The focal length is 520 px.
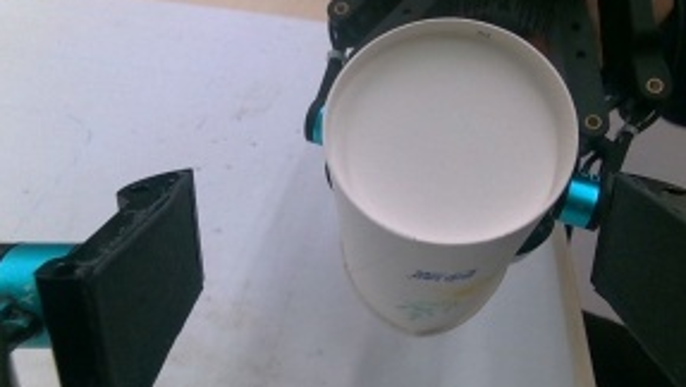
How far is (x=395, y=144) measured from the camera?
11.8cm

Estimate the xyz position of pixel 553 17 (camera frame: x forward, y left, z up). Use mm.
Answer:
(178, -73, 61)

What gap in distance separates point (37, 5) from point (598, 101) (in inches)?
19.97

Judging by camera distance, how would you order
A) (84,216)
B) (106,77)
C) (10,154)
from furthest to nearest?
(106,77) → (10,154) → (84,216)

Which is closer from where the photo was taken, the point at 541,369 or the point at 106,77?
the point at 541,369

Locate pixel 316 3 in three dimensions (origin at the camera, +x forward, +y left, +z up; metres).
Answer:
(0.535, 0.027, 0.196)

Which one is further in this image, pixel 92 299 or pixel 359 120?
pixel 359 120

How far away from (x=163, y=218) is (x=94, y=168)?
0.886 ft

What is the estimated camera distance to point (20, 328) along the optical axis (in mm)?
71

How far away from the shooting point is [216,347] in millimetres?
243

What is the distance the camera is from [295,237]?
0.969ft

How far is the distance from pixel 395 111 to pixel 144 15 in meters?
0.437

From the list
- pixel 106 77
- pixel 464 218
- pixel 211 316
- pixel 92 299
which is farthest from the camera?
pixel 106 77

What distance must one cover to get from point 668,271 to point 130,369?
8.5 centimetres

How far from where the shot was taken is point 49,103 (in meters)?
0.373

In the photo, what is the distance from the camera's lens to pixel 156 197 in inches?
3.60

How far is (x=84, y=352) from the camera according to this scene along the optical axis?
0.069 meters

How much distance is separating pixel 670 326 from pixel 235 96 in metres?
0.352

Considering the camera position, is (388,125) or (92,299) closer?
(92,299)

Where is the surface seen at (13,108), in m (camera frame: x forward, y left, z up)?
(0.366, 0.231, 0.060)

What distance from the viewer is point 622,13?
17.0 centimetres

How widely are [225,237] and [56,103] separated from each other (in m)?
0.185

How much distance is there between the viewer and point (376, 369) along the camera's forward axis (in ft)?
0.790
